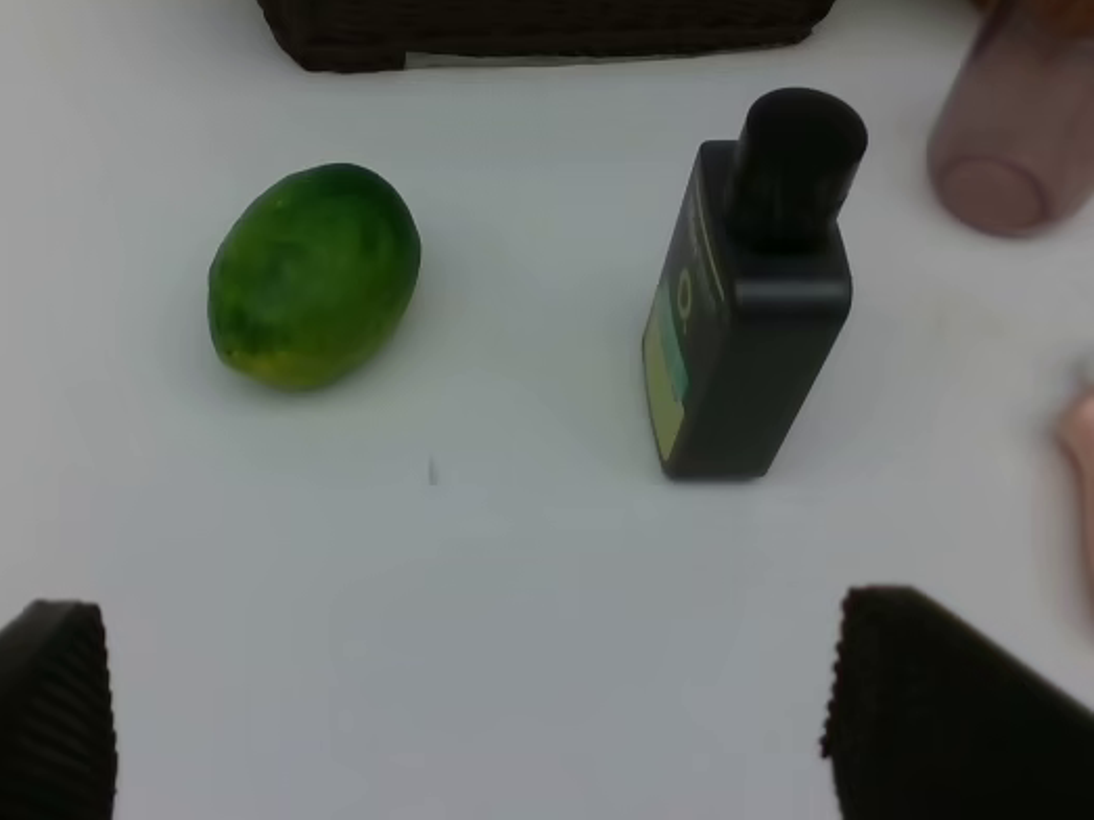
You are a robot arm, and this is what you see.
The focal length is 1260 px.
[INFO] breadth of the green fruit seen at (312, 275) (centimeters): 6.3
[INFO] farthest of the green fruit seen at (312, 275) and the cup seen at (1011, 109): cup
